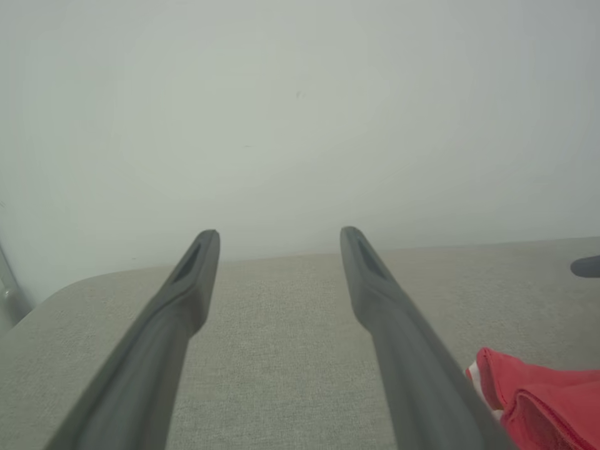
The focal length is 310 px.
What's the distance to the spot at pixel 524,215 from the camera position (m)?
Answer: Around 0.712 m.
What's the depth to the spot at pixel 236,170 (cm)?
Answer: 61.7 cm, roughly.
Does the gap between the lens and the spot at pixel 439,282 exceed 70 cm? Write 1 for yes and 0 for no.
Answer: 0
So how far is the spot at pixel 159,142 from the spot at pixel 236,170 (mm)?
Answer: Just about 158 mm.
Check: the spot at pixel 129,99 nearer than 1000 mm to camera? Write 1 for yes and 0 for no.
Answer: 1
